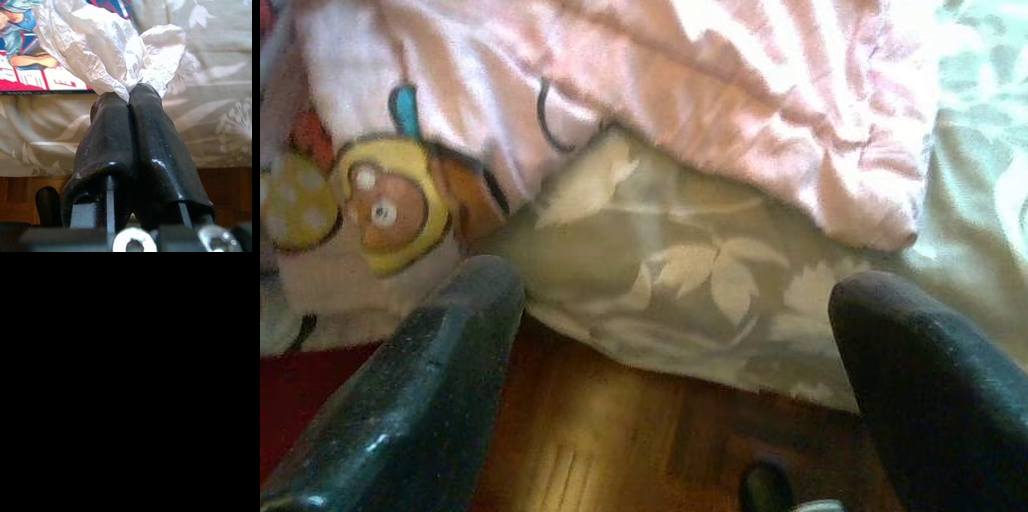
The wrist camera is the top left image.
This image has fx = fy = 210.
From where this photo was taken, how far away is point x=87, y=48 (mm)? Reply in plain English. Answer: 89mm.
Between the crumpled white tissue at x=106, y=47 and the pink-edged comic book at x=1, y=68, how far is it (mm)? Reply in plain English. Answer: It comes to 194mm.
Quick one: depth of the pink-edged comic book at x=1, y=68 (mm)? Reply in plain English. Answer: It's about 229mm away.
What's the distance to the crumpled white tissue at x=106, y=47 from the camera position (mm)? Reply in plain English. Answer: Around 89mm.
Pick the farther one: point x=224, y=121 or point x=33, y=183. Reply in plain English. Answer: point x=33, y=183
